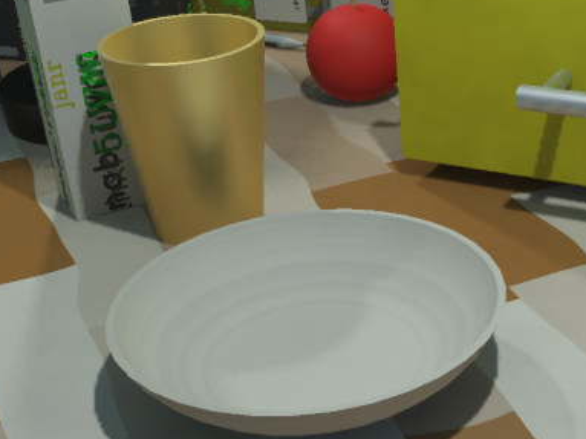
* **range to the bowl at [306, 320]:** 18.3 inches.
* **range to pixel [424, 11]:** 21.3 inches.
* **depth at pixel [390, 202]:** 22.2 inches.
* **measured distance the cup at [192, 117] to the bowl at [306, 320]:** 4.1 inches.
* **the cup at [192, 117] depth value:** 19.8 inches.
* **3D dist pixel [276, 422] to pixel [390, 202]:** 8.6 inches.
